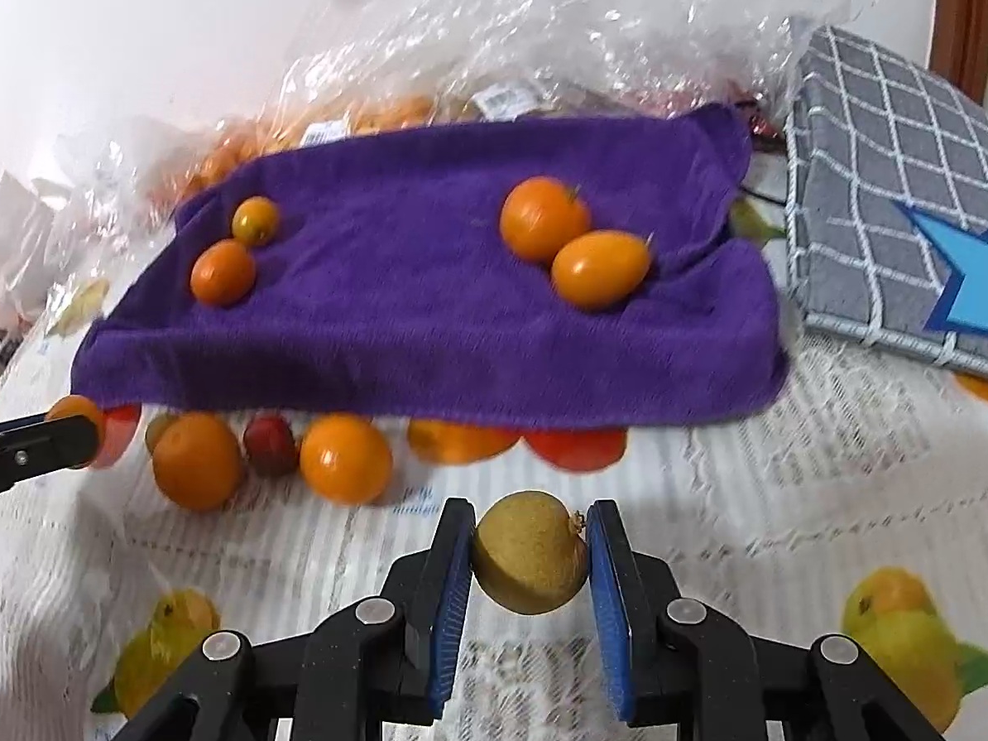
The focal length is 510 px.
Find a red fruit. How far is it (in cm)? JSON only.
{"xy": [270, 443], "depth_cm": 17.4}
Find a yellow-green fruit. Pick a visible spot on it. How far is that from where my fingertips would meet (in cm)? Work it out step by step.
Where the fingertips would meet: at (534, 525), depth ≈ 12.9 cm
Yellow-green fruit: at (531, 563), depth ≈ 10.1 cm
Ahead = object depth − fingertip depth = 10.1 − 12.9 = -2.8 cm
Right of the fingertips ≈ -0.1 cm
Down from the fingertips ≈ 0.0 cm
Straight-line distance = √(ahead² + right² + down²) = √((-2.8)² + (-0.1)² + 0.0²) = 2.8 cm
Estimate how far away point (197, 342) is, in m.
0.19
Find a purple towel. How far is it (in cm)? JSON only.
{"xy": [389, 301], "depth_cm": 24.0}
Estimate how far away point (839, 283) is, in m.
0.19
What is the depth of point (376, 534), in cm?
16.5
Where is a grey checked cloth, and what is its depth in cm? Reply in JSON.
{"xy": [881, 132], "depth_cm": 25.0}
